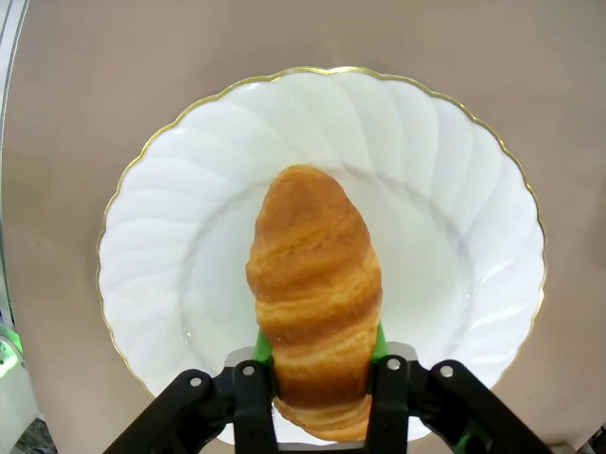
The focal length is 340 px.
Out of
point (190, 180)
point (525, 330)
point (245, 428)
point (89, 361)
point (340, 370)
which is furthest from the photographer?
point (89, 361)

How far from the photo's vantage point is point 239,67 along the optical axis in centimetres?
12.2

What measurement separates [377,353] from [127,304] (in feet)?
0.390

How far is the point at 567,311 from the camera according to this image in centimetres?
16.6

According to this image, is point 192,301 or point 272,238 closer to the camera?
point 272,238

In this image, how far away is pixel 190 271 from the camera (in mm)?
150

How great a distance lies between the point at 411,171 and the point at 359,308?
58mm

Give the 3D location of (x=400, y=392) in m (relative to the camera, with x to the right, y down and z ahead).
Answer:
(0.028, 0.045, 0.088)

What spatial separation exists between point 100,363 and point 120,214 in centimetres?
12.1

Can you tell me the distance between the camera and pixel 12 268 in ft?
0.525

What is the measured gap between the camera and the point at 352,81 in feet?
0.367

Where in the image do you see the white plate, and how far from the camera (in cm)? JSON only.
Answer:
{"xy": [444, 235], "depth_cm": 14.2}

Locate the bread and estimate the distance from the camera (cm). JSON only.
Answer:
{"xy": [314, 285], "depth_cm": 11.3}

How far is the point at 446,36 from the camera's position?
11.4cm

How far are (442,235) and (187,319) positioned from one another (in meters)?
0.127

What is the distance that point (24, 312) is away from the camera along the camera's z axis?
173 mm

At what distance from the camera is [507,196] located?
127 mm

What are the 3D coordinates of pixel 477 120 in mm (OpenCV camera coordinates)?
(68, -44, 116)

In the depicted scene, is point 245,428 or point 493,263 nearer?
point 245,428
